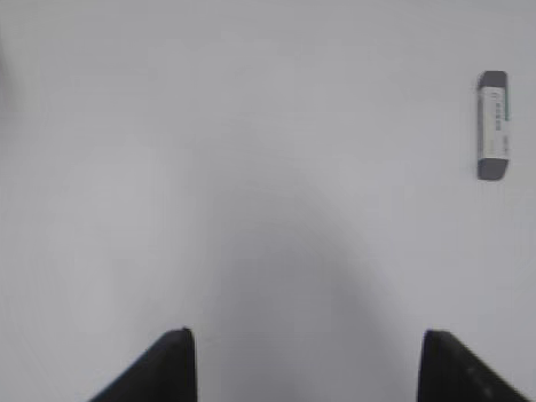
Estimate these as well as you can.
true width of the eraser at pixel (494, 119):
1.7 cm
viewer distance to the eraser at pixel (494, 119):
33.3 cm
